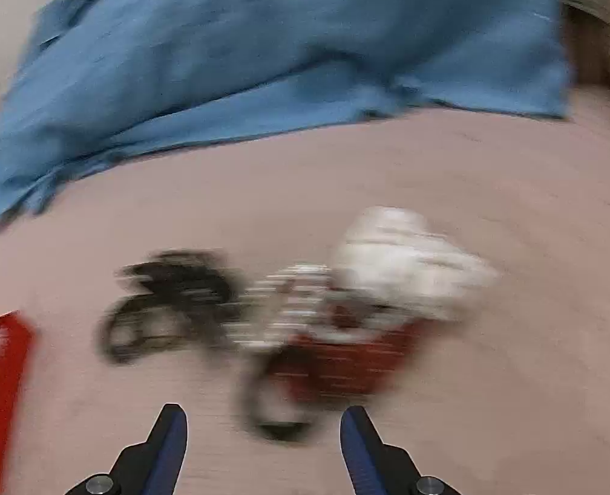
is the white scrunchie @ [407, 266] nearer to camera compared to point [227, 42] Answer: yes
